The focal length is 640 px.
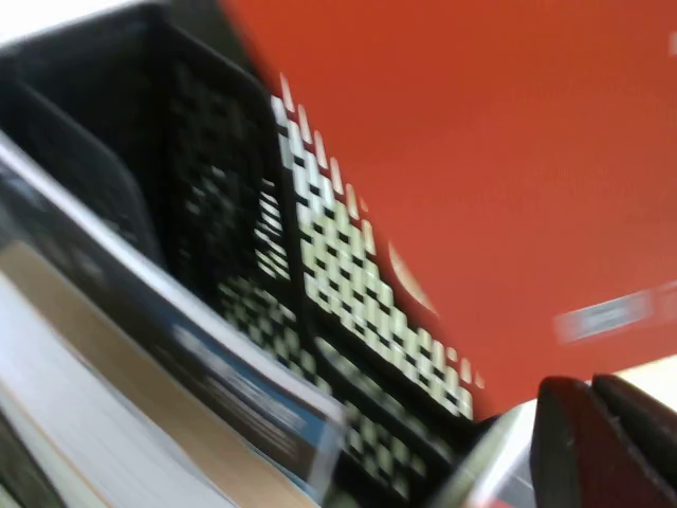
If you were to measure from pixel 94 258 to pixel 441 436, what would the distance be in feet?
0.943

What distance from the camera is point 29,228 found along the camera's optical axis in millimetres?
238

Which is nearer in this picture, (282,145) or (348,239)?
(282,145)

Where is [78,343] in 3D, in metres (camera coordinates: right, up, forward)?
(-0.091, -0.029, 0.224)

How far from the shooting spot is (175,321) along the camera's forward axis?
0.192 meters

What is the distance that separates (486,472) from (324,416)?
0.244 metres

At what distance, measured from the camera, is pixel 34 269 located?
0.248m

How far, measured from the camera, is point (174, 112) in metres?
0.347

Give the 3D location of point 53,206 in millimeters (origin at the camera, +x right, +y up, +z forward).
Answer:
(-91, 17, 206)

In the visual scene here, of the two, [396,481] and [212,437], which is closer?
[212,437]

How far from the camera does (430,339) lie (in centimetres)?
46.5

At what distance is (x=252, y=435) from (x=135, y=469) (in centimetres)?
3.7

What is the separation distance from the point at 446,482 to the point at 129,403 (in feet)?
0.765

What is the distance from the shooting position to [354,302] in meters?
0.480

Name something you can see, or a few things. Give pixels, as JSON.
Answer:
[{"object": "red book", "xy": [476, 160]}]

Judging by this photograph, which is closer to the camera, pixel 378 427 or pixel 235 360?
pixel 235 360

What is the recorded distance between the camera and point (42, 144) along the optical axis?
30.4 cm

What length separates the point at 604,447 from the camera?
0.289 feet
